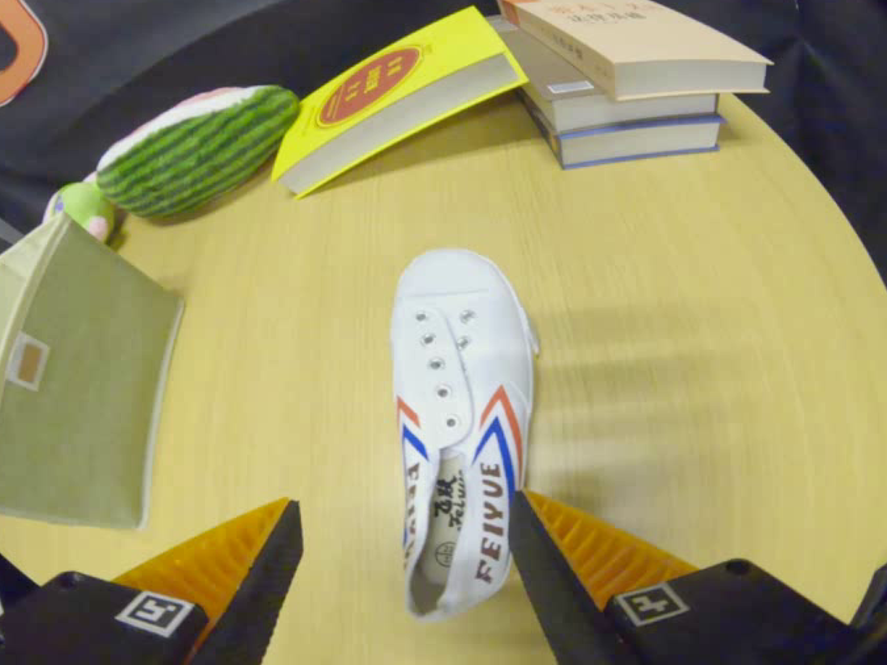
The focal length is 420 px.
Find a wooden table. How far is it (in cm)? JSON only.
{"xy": [726, 381], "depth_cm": 20.9}
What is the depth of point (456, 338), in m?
0.23
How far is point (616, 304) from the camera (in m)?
0.26
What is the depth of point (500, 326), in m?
0.23
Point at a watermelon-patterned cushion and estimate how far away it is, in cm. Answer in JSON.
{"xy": [197, 151], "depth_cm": 39.5}
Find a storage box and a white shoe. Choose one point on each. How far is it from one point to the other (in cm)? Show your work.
Storage box: at (62, 394), depth: about 25.7 cm
White shoe: at (459, 421), depth: about 21.0 cm
Gap across the image: about 30.0 cm
Depth gap = 25.7 - 21.0 = 4.7 cm
Straight-line distance = sqrt(gap across the image^2 + depth gap^2) = sqrt(30.0^2 + 4.7^2) = 30.4 cm
